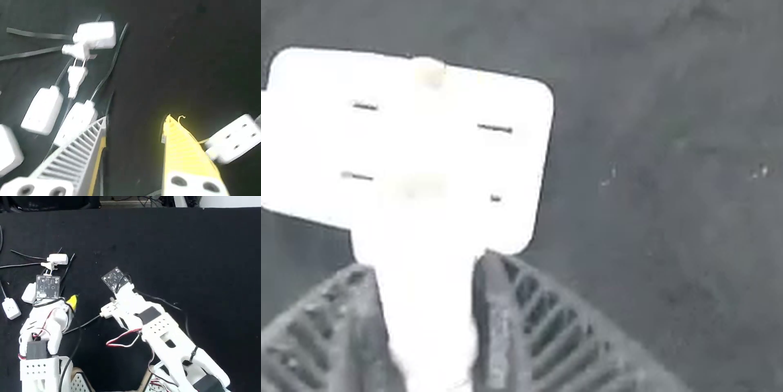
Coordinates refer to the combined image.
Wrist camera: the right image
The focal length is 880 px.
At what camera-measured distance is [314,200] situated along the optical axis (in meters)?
0.153

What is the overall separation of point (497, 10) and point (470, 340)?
7.3 centimetres

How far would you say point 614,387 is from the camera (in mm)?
101

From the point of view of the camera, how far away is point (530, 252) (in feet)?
0.560

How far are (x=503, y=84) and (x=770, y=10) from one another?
0.195 ft

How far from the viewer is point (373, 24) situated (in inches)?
6.69

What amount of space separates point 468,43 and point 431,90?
0.026m

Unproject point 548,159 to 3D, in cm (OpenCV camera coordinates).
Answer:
(0.5, -0.7, 17.1)

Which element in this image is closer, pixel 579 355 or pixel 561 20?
pixel 579 355

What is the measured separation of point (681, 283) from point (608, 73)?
43 mm

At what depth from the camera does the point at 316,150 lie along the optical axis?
0.151 meters

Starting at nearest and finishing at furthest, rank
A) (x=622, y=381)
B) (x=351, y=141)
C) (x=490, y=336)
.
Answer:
(x=622, y=381), (x=490, y=336), (x=351, y=141)

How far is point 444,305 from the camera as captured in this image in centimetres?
12.1

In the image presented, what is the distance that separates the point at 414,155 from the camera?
145mm

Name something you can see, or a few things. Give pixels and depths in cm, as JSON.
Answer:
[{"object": "white two-prong plug", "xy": [431, 326], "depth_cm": 12.1}, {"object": "white outlet socket", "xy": [394, 143], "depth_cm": 14.8}]

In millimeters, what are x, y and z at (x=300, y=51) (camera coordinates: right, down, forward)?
(-39, -25, 153)

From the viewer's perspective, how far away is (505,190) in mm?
151
